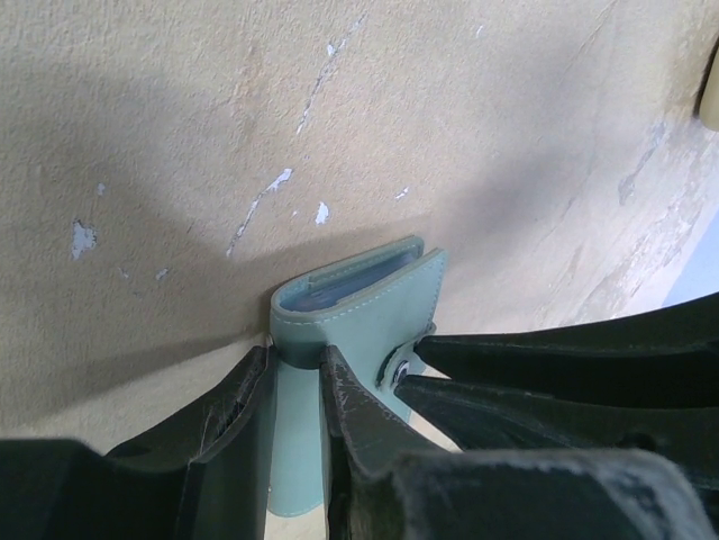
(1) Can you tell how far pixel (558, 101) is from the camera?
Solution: roughly 8.8 inches
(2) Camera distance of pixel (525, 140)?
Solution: roughly 8.6 inches
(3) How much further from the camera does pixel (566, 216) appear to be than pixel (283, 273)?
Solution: roughly 5.4 inches
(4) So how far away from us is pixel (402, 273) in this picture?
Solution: roughly 6.8 inches
